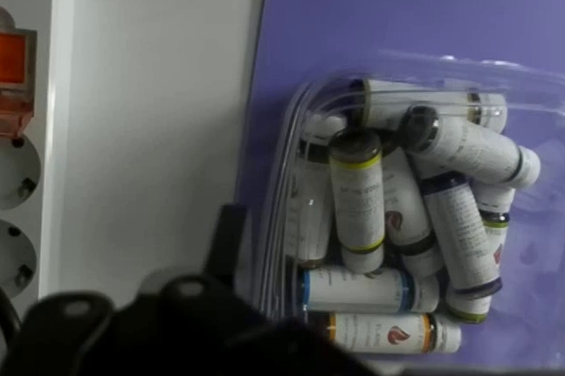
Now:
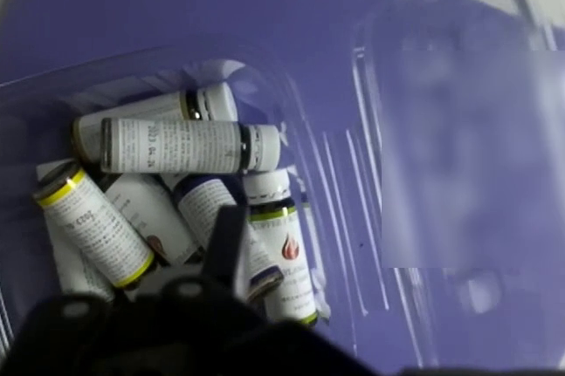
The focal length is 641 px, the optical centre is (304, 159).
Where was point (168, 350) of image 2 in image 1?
on the gripper
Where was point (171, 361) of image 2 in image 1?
on the gripper
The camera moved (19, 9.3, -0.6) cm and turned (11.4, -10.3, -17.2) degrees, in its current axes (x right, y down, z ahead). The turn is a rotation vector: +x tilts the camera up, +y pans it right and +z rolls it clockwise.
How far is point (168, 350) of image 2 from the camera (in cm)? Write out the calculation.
Same point in image 1: it moves with the camera, so can't triangulate
Depth by eye ≈ 11.2 cm
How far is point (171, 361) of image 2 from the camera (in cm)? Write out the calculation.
Same point in image 1: it moves with the camera, so can't triangulate
Depth by eye ≈ 11.4 cm
